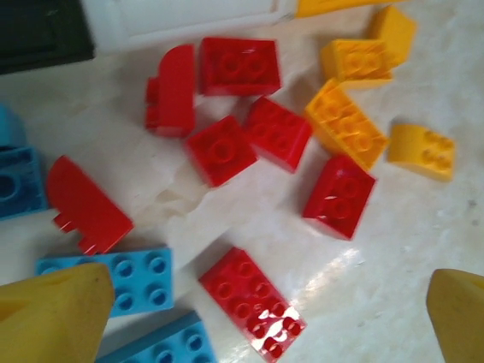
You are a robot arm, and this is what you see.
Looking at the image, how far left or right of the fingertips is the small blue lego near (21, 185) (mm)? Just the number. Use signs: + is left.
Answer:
118
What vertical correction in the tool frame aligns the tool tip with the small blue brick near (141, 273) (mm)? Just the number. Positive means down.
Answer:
57
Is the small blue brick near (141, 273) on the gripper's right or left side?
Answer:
left
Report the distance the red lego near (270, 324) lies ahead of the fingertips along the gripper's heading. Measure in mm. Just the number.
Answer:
67
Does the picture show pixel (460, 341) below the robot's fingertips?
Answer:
yes
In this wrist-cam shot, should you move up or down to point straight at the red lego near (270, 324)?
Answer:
down
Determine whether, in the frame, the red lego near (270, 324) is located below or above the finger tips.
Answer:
below
